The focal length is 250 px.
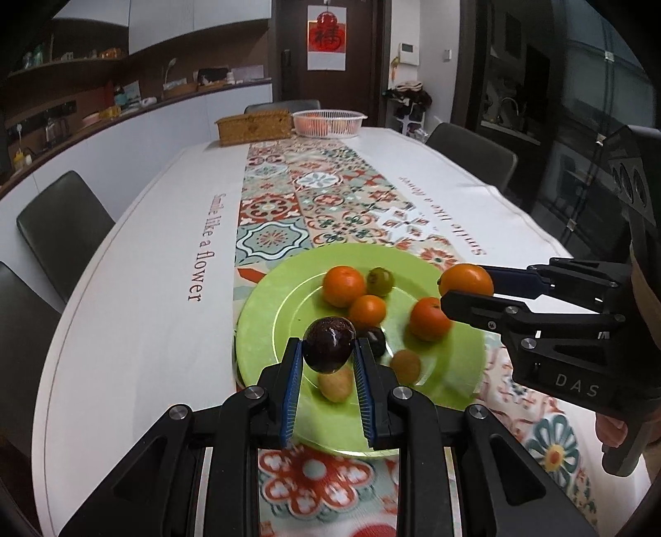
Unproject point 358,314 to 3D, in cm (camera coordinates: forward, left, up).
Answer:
(20.8, -2.6, -2.8)

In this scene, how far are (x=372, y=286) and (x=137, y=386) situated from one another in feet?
0.819

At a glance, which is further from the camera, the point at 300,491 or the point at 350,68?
the point at 350,68

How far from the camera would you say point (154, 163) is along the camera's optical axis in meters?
1.346

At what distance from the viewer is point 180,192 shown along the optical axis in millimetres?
468

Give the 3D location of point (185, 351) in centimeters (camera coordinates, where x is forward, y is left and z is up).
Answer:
(20.7, 13.5, -6.7)

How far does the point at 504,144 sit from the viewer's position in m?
1.555

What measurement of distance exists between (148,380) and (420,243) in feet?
1.181

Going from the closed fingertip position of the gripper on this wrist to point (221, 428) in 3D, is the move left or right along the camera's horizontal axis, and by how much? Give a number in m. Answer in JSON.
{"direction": "left", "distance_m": 0.030}

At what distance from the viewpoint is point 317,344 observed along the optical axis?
0.366 feet

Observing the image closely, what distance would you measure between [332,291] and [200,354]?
0.135m

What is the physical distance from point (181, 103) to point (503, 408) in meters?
2.026

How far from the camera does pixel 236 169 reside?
54.3cm

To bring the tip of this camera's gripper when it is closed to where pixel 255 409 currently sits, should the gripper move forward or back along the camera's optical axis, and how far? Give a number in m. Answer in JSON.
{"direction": "back", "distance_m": 0.060}

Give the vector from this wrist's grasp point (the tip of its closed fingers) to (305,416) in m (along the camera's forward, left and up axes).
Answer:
(0.027, 0.015, -0.059)

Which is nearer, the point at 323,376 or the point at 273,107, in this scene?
the point at 323,376

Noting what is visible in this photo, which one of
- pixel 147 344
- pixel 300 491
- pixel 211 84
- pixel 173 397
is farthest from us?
pixel 211 84

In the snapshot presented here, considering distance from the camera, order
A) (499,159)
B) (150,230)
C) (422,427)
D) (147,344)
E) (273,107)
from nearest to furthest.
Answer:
(422,427)
(147,344)
(150,230)
(499,159)
(273,107)

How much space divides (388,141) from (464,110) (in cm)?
121.5

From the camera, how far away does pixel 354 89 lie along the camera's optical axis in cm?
178.8

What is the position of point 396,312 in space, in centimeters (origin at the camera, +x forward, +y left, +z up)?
(23.9, -6.7, -3.0)

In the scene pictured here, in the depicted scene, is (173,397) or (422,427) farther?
(173,397)

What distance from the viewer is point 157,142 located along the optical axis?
51.53 inches

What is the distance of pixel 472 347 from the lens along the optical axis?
192mm

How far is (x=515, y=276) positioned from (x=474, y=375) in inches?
3.55

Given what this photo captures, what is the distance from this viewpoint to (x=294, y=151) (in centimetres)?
64.0

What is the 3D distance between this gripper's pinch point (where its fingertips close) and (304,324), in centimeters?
9.8
